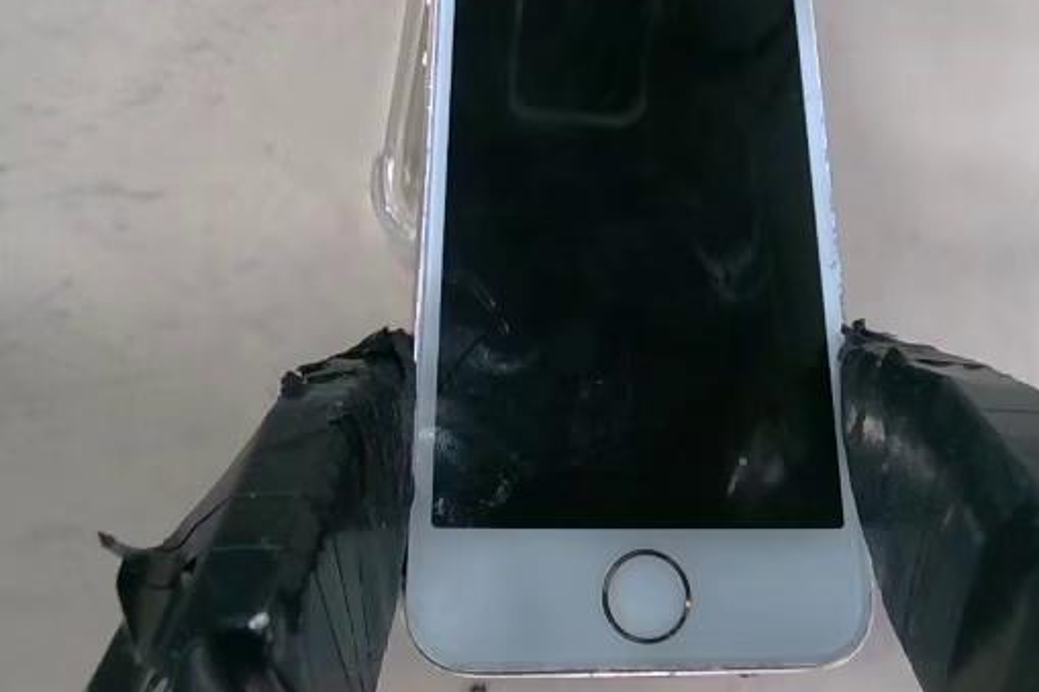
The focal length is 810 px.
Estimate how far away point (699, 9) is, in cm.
11.7
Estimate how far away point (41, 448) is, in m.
0.11
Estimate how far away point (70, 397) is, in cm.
11.4
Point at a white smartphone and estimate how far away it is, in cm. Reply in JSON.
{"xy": [633, 507], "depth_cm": 9.7}
